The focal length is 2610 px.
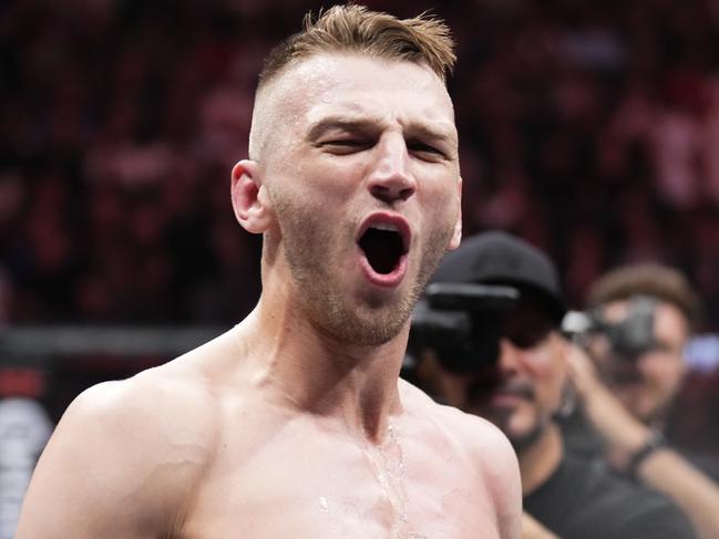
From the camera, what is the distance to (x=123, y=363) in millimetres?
9891

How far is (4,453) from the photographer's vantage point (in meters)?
8.77

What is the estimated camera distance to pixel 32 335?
389 inches

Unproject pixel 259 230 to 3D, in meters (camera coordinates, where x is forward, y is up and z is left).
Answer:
(3.75, 0.06, 0.14)

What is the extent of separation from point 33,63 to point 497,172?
331 cm

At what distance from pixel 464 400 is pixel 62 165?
404 inches

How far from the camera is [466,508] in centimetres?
385

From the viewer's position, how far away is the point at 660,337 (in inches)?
356

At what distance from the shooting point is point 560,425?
317 inches

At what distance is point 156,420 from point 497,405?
8.74 feet

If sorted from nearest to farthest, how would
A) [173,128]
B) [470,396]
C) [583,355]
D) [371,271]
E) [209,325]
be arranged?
[371,271], [470,396], [583,355], [209,325], [173,128]

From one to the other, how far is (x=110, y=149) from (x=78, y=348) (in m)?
6.34

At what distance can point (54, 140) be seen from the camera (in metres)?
16.2

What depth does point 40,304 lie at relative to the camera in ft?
48.3

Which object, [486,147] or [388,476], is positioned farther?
[486,147]

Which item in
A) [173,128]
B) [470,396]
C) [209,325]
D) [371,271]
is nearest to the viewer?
[371,271]

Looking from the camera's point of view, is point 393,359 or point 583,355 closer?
point 393,359

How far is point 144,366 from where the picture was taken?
33.0ft

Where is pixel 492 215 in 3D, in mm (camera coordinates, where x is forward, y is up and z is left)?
(15406, 321, -786)

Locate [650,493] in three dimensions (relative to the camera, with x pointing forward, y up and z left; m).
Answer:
(6.86, -0.59, -0.77)

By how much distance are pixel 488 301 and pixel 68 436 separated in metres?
2.20

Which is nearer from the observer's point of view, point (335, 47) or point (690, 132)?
point (335, 47)

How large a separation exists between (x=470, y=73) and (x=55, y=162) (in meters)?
2.78
